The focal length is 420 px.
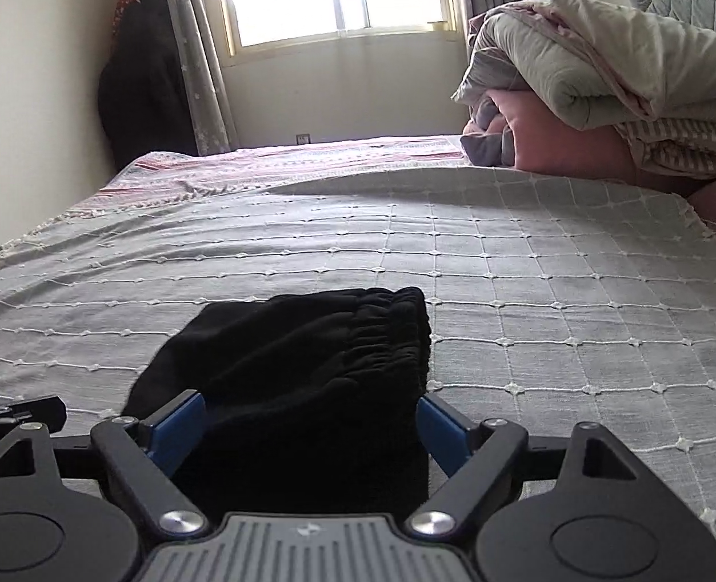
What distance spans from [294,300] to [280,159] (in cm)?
104.9

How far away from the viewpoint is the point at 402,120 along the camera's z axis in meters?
2.293

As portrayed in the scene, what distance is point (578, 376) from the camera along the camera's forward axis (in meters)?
0.342

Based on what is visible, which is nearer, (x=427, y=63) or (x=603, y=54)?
(x=603, y=54)

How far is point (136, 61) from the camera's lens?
1.841 meters

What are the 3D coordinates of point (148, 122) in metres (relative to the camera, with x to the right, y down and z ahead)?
(-1.096, -0.918, 1.969)

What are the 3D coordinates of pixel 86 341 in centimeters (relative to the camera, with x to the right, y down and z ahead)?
(-33.7, 6.2, 45.3)

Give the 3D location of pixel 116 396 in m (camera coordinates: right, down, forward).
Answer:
(-0.234, 0.104, 0.363)

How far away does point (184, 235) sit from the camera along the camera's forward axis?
2.452 feet

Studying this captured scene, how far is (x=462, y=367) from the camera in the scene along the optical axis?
371mm

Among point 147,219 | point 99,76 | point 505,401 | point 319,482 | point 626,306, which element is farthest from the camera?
point 99,76

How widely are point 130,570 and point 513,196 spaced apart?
2.659 feet

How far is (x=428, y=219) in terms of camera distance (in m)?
0.699

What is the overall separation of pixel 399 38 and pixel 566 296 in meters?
2.190

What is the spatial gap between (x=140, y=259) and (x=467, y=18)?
2117mm

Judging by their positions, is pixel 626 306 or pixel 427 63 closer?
pixel 626 306

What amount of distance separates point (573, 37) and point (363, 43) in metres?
1.841

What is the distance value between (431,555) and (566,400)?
0.319 metres

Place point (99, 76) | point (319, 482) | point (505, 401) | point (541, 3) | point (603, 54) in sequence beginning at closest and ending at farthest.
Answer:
1. point (319, 482)
2. point (505, 401)
3. point (603, 54)
4. point (541, 3)
5. point (99, 76)

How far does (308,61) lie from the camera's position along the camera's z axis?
2.187 m

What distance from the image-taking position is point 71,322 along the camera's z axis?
0.497m

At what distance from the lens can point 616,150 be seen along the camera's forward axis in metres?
0.698

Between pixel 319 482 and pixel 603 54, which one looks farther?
pixel 603 54
